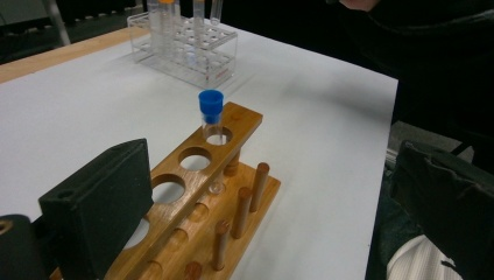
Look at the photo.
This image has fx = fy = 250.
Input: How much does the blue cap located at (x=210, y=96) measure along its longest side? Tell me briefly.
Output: Roughly 0.022 m at its longest.
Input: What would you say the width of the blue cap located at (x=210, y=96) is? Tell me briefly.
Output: Somewhere near 0.013 m.
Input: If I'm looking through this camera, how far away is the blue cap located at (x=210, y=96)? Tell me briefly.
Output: The blue cap located at (x=210, y=96) sits about 0.168 m away.
